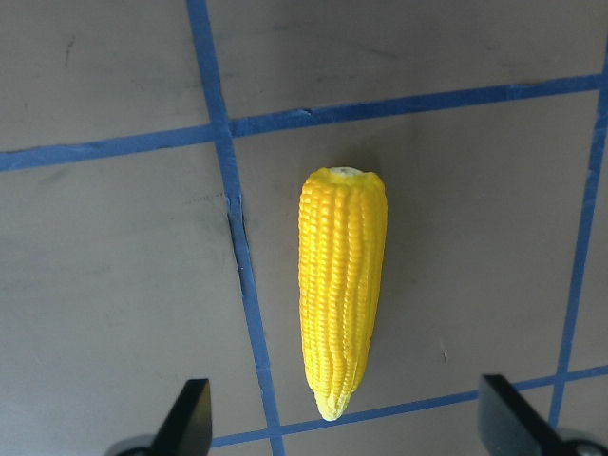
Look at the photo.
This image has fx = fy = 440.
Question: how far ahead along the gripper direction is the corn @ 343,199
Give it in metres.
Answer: Roughly 0.081 metres.

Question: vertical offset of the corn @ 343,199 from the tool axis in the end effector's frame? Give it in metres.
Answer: 0.065 metres up.

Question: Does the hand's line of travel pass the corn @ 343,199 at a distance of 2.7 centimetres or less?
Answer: No.

